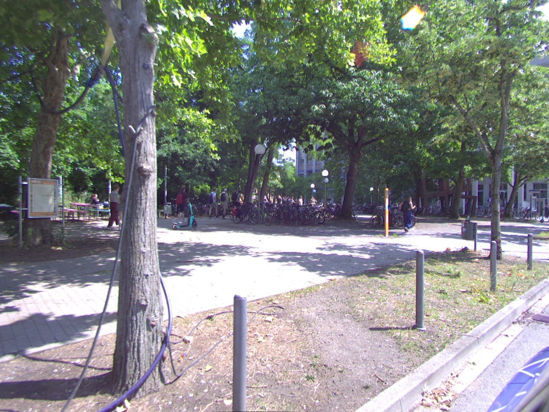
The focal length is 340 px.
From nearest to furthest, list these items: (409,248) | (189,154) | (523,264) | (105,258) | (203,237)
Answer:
(105,258) < (523,264) < (409,248) < (203,237) < (189,154)

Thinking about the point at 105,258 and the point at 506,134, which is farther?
the point at 506,134

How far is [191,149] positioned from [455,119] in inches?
714

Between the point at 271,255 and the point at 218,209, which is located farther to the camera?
the point at 218,209

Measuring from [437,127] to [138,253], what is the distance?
42.5 ft

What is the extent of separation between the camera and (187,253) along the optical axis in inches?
310

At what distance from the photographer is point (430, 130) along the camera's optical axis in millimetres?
17068

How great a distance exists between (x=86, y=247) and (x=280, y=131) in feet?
39.5

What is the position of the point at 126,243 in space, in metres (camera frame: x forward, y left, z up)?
(9.17, 4.08, -0.99)

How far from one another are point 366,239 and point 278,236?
299 centimetres

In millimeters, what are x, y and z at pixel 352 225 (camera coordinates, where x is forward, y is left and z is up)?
(18068, -4060, -994)

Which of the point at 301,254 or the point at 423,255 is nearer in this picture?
the point at 301,254

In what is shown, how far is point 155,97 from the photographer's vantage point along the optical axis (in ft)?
8.05

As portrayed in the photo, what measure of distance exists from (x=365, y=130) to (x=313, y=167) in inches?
2366

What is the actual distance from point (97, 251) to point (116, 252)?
0.46 meters

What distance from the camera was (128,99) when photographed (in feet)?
7.70

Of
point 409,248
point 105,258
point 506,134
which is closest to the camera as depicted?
point 105,258

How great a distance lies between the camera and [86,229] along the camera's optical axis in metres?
12.7

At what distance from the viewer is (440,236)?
1377 centimetres

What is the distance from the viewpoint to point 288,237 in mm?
11628

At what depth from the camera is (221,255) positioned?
25.6 feet

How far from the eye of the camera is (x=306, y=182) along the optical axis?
240 ft

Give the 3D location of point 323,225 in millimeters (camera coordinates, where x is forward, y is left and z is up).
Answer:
(17398, -2461, -964)
